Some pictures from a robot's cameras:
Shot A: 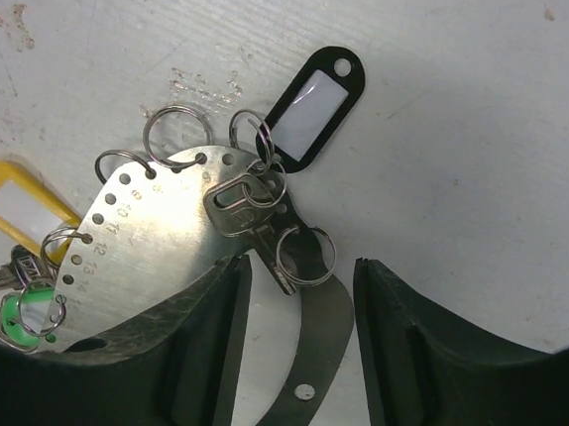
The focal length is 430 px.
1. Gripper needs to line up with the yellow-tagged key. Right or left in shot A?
left
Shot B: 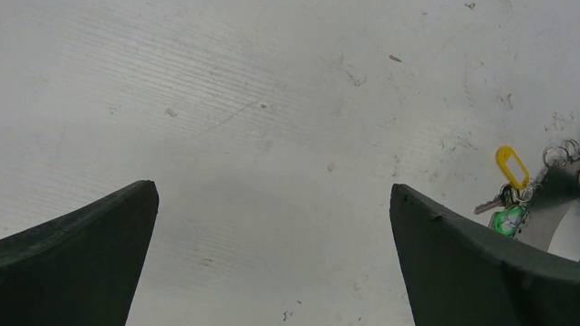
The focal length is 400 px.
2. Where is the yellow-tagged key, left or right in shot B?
right
